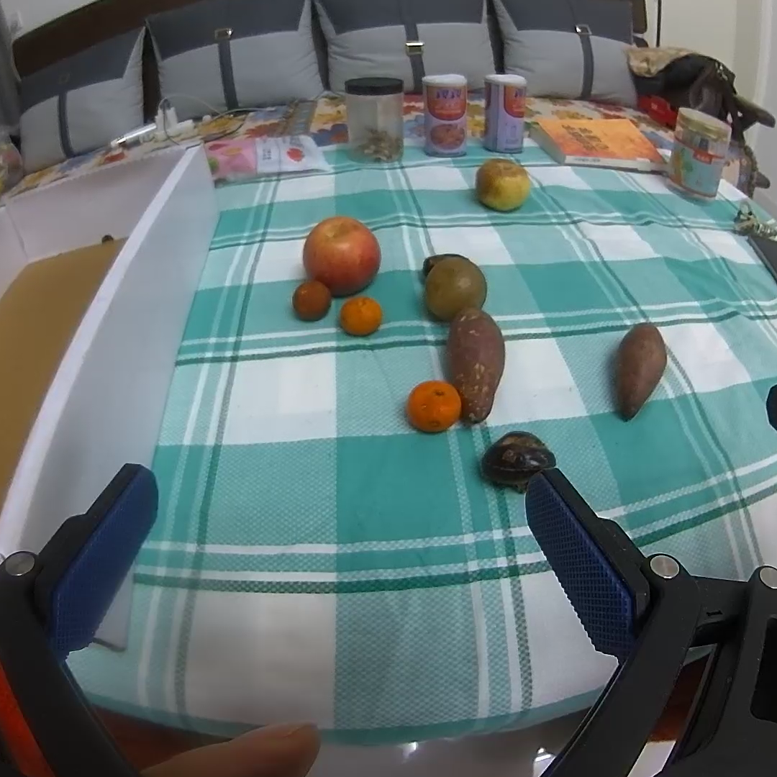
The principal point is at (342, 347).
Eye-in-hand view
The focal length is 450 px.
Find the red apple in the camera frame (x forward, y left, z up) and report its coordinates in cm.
(35.0, -0.3, 7.0)
